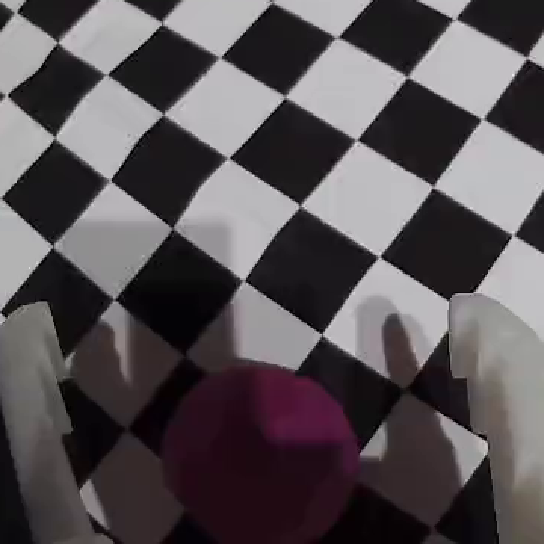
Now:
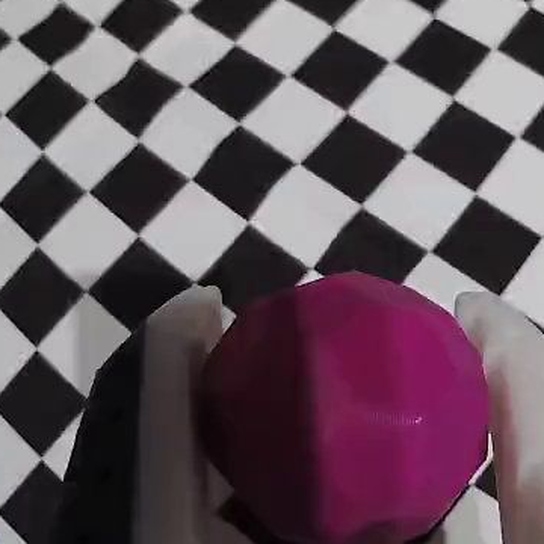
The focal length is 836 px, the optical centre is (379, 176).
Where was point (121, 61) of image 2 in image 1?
[39, 49]
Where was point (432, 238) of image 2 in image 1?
[383, 241]
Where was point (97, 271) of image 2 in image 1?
[10, 288]
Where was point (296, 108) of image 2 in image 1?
[229, 94]
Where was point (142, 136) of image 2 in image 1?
[59, 133]
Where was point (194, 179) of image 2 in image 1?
[113, 180]
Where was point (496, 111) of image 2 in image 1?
[457, 89]
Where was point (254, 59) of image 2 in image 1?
[182, 41]
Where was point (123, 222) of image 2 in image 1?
[36, 232]
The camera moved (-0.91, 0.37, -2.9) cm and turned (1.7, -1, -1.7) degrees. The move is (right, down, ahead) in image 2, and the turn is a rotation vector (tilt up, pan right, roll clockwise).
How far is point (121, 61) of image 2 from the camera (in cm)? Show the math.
Match in image 1: (39, 49)
Lens distortion: too large to triangulate
Depth by eye ~ 22.7 cm
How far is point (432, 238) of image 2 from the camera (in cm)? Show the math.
Match in image 1: (383, 241)
Lens distortion: small
With the camera's turn undone = (383, 241) rotated by (-1.7, 1, 1.7) degrees = (395, 266)
Shift in x = 395 - 432 = -37 px
Pixels from centre = 395 - 379 = 16 px
Depth = (focal length * move right - pixels from centre * move ahead) / shift = (836 * (-0.91) - 16 * (-2.9)) / (-37) = (-760.76 - (-46.4)) / (-37) = -714.36 / (-37) = 19.3 cm
